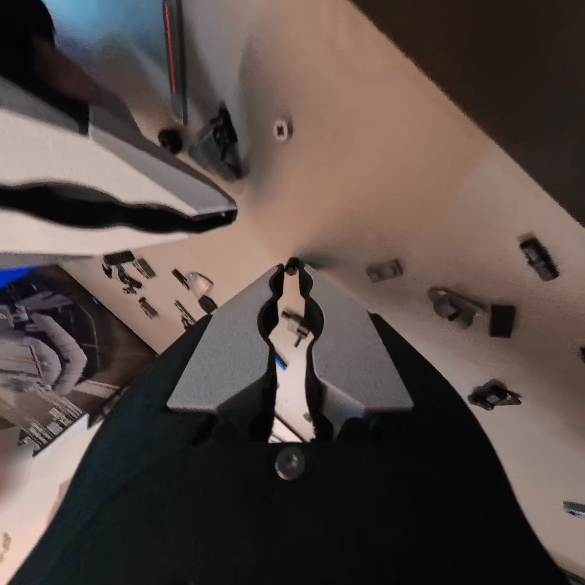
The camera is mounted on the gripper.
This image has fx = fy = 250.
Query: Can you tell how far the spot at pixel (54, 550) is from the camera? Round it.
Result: 4 cm.
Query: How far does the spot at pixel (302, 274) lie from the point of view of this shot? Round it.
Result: 12 cm.
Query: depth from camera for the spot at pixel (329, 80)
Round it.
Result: 9 cm.
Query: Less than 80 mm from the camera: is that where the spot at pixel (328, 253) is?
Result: Nope.
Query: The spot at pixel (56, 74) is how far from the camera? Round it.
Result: 8 cm.
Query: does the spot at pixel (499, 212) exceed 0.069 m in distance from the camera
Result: Yep.
